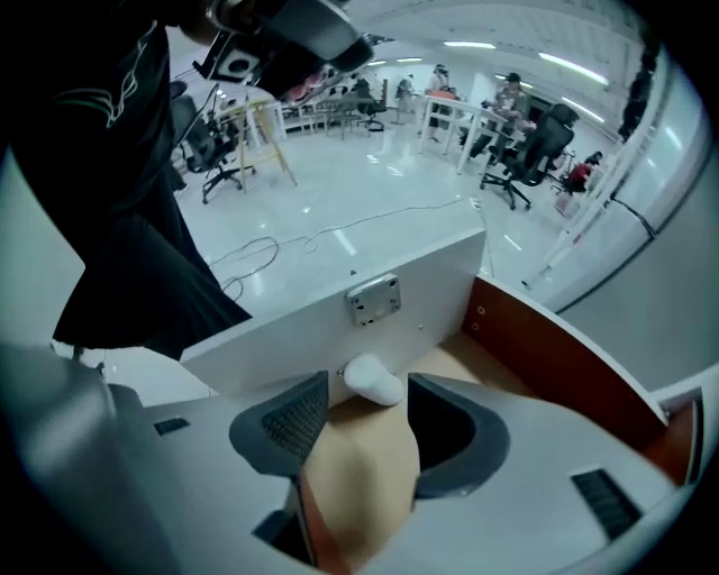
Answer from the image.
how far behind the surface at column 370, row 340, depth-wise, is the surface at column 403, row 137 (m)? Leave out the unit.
1.935
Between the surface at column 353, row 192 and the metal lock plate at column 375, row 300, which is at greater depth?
surface at column 353, row 192
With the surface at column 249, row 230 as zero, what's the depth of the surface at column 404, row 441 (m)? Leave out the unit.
-0.798
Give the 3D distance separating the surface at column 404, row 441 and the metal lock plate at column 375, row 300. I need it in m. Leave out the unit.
0.173
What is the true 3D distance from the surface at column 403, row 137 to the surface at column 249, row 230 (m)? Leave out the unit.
2.683
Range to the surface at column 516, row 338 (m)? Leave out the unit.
0.159
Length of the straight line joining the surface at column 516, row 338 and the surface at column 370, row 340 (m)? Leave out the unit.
0.179
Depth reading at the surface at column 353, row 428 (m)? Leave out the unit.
0.170
